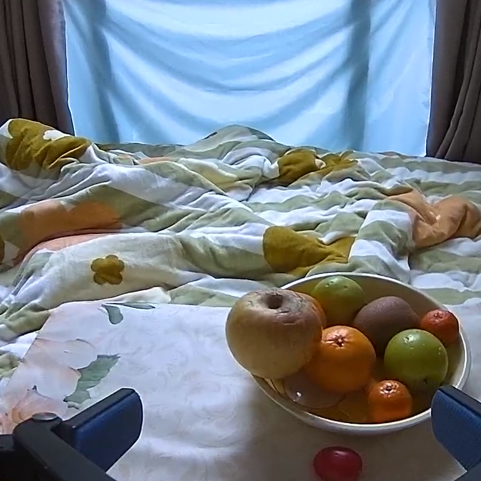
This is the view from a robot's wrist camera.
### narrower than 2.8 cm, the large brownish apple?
Nope

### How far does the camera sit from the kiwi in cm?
The camera is 39.3 cm from the kiwi.

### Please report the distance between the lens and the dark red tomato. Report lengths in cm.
I'd say 30.1 cm.

